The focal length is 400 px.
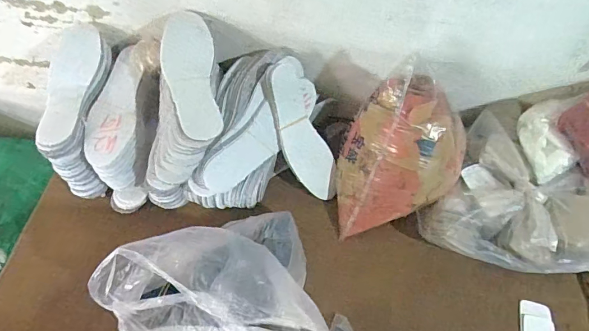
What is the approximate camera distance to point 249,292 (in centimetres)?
46.4

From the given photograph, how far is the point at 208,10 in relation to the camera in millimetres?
713

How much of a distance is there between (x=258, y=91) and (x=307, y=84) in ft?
0.328

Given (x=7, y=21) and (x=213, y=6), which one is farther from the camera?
(x=7, y=21)

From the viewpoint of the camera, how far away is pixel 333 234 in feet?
2.444

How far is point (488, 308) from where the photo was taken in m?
0.693

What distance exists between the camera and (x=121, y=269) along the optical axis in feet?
1.820

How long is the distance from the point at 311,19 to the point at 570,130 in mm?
492

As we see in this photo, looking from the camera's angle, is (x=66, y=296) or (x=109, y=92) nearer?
(x=66, y=296)

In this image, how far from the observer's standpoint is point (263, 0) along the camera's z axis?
705mm

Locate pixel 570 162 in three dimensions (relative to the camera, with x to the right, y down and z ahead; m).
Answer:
(0.501, -0.005, 0.729)

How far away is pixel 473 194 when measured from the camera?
73.5 centimetres

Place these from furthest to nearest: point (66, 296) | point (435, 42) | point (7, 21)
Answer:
point (7, 21) > point (435, 42) > point (66, 296)

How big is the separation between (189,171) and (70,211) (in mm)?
259

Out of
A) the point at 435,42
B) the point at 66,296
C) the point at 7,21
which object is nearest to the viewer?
the point at 66,296

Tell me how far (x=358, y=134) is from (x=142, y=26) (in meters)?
0.462

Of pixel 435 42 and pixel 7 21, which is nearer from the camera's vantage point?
pixel 435 42

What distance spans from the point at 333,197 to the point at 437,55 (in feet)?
1.075

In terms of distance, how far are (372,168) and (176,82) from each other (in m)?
0.365

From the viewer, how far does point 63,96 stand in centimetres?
70.4

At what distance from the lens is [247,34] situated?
2.450 feet

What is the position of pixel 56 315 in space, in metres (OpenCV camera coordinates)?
(-0.376, 0.237, 0.635)

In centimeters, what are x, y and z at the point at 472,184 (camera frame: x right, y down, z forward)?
(33.0, 3.6, 74.5)
